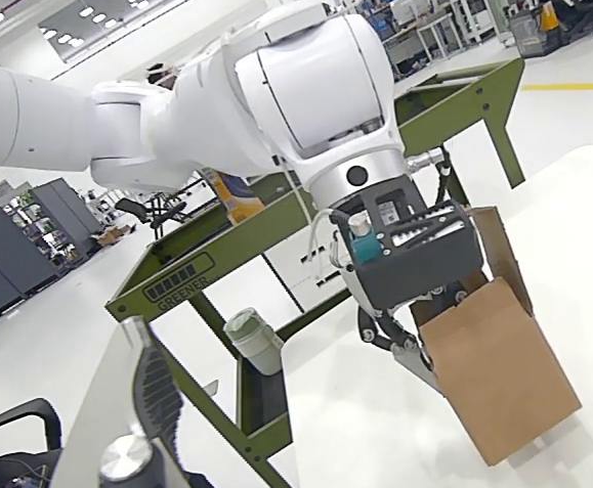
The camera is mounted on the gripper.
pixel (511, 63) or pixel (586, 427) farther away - pixel (511, 63)
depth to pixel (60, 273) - 4.92 metres
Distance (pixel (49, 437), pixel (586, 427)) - 1.08 metres
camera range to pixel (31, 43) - 6.56 metres
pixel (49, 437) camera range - 1.10 metres
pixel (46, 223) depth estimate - 4.95 metres
